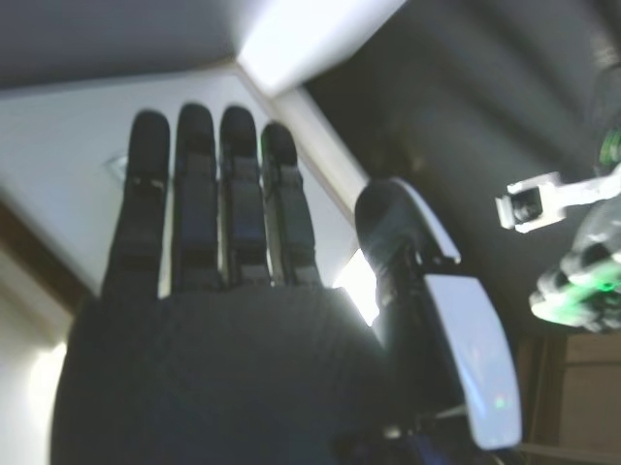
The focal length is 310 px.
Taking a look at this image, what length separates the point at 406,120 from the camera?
79.2cm

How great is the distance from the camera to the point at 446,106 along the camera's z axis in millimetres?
726

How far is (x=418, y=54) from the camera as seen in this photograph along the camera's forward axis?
70.0 centimetres

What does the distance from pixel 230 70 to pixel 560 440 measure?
7.701 feet

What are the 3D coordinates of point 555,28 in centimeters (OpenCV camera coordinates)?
(46.0, -41.9, 54.7)

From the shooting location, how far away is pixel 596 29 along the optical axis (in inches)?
20.28

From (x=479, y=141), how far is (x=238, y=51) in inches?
23.96

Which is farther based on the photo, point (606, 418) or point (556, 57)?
point (606, 418)

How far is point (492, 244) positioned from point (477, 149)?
0.26 m

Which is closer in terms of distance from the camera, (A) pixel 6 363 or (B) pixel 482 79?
(A) pixel 6 363

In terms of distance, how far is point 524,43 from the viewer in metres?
0.59

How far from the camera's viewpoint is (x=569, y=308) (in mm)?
177

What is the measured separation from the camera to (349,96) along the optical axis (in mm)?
828

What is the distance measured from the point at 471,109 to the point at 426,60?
154mm

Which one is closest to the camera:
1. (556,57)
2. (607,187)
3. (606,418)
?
(607,187)

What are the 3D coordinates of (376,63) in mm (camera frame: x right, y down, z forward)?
(162, -464, 757)

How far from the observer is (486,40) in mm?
617

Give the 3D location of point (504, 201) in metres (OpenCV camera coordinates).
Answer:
(0.211, -0.052, 0.333)

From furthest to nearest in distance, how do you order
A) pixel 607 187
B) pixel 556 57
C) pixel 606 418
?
pixel 606 418
pixel 556 57
pixel 607 187

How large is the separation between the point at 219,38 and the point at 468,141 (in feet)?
2.09

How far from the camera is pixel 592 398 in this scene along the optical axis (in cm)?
161.6

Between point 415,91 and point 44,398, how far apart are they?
884 millimetres

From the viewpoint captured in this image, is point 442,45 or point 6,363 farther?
point 442,45
